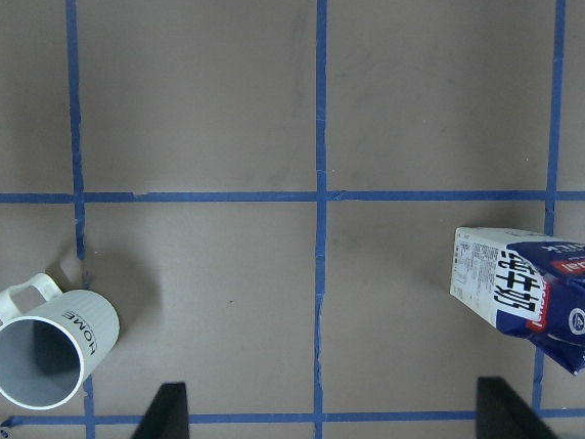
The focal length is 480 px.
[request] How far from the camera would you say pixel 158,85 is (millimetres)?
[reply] Maybe 467 millimetres.
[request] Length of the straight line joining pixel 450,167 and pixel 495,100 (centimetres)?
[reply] Straight line: 7.9 centimetres.
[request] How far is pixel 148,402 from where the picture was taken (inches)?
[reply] About 19.9 inches.
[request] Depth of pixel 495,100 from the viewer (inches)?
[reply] Pixel 495,100 sits about 18.7 inches away.
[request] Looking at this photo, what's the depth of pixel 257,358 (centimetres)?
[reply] 50.3 centimetres, roughly.
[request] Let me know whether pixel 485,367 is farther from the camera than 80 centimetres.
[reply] no
